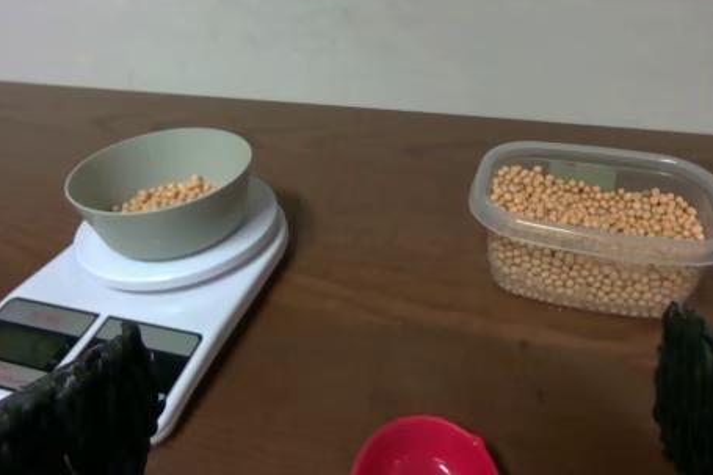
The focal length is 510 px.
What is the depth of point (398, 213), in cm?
44.2
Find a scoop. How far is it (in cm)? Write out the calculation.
Position in the image: (420, 444)
Edges: (365, 445), (483, 445)
Span in pixels = 483 - 365 = 118 px
Actual span ≈ 5.2 cm
Distance from the camera = focal length * actual span / span in pixels = 510 * 5.2 / 118 = 22.5 cm
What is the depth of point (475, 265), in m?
0.38
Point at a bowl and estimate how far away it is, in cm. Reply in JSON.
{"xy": [152, 160], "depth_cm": 39.1}
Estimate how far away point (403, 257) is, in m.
0.39
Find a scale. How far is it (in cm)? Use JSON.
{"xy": [184, 295], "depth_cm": 32.5}
